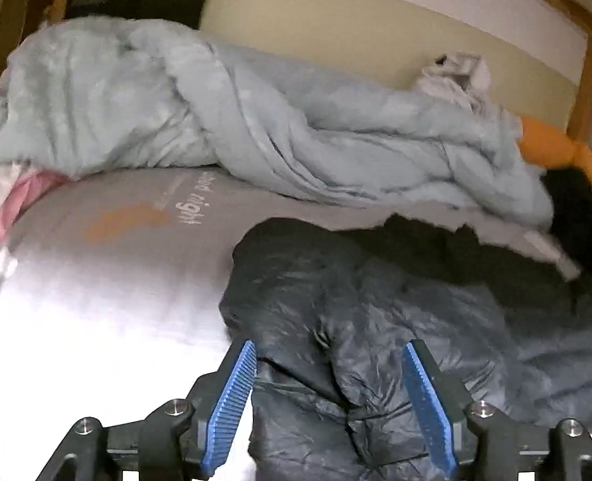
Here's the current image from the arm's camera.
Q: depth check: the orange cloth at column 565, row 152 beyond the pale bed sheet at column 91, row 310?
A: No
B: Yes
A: B
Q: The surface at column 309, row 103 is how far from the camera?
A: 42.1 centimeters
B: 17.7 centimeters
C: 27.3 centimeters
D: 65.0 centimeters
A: D
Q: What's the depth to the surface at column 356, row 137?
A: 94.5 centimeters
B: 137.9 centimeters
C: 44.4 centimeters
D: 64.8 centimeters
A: D
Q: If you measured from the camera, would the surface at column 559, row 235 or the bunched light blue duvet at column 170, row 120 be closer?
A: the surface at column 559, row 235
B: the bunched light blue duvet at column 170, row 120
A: B
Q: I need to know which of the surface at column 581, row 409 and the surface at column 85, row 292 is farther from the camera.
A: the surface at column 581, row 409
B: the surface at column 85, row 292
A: B
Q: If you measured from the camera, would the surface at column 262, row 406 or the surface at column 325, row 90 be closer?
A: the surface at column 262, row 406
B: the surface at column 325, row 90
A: A
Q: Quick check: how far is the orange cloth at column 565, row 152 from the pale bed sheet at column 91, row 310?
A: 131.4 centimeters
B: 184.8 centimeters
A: A
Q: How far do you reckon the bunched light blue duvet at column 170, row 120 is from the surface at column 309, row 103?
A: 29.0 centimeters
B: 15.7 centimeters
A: A
